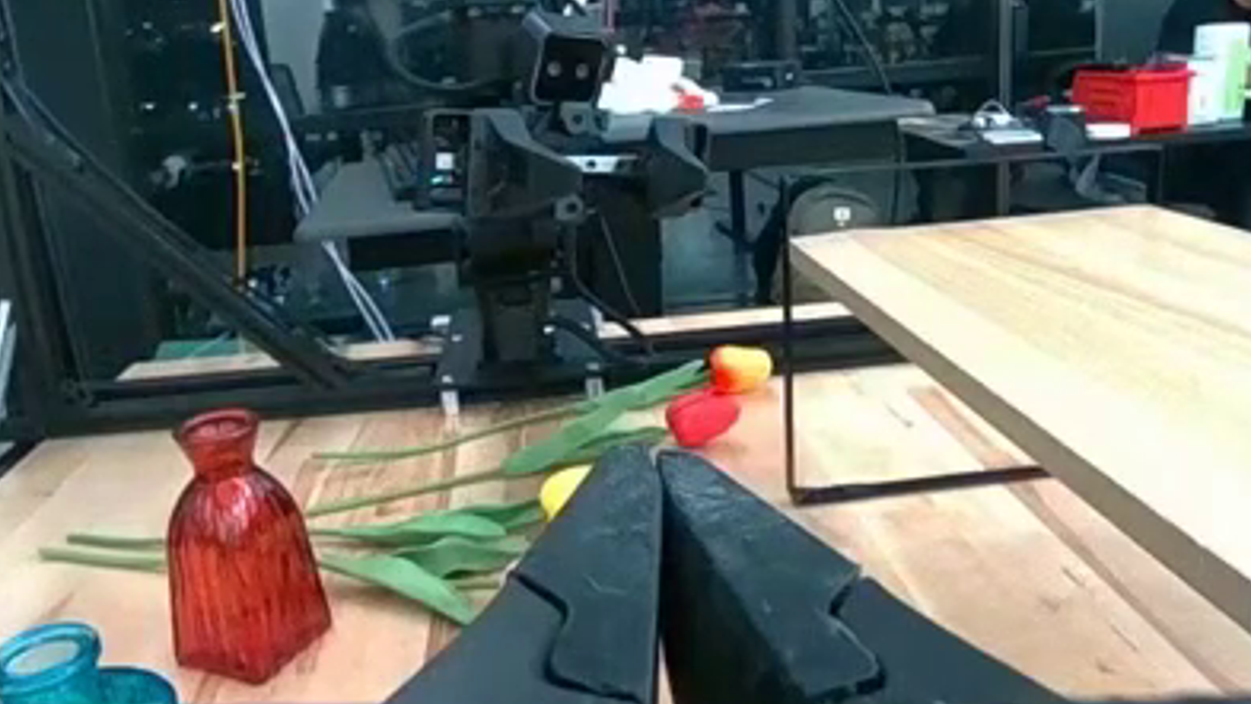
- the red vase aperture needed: 59 mm
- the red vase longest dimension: 117 mm
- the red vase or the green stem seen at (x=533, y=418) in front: the red vase
